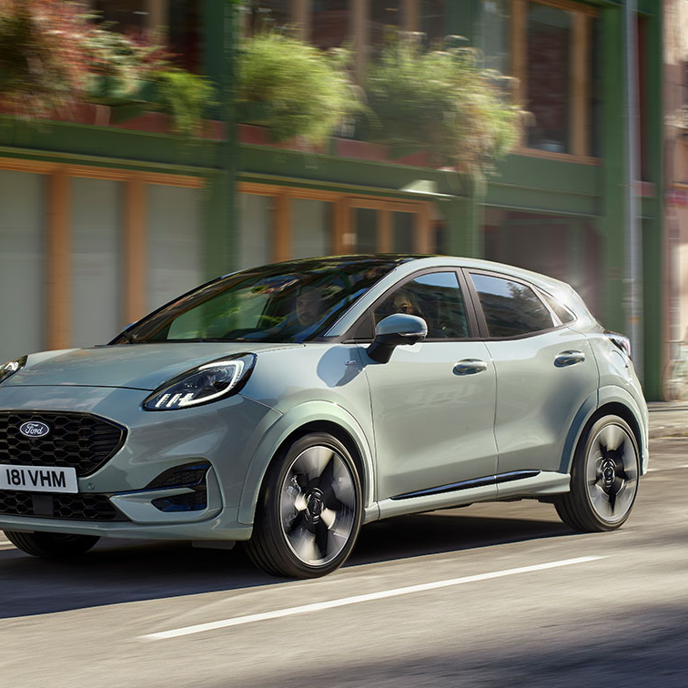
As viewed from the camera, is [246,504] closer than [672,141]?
Yes

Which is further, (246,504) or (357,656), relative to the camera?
(246,504)

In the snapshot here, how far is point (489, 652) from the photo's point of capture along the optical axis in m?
5.36

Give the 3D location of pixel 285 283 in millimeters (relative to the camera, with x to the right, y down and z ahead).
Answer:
(-320, -330, 7746)

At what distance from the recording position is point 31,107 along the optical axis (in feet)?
49.1

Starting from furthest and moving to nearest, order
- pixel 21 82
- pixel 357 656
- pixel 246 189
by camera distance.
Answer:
pixel 246 189
pixel 21 82
pixel 357 656

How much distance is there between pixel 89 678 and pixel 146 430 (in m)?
1.62

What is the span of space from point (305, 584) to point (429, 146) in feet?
43.8

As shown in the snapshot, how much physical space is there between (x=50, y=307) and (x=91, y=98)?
2.52 metres

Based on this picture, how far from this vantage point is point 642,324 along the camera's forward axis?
2614cm

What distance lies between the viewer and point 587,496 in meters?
8.53

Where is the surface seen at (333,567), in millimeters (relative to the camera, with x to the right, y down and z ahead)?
(-51, 1083, 6889)

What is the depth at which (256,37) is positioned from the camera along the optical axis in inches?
705

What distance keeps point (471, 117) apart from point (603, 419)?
11.2 metres

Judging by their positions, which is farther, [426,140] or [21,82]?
[426,140]

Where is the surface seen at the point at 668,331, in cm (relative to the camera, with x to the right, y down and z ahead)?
(586, -22, 2589)

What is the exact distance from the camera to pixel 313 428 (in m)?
6.80

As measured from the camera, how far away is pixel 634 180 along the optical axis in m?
23.0

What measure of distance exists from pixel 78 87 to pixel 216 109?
2.92 metres

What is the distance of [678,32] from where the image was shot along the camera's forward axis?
26400mm

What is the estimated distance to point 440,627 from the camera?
5.80 m

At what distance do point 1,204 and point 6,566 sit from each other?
9.36 m

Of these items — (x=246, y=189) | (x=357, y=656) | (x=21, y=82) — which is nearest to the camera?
(x=357, y=656)
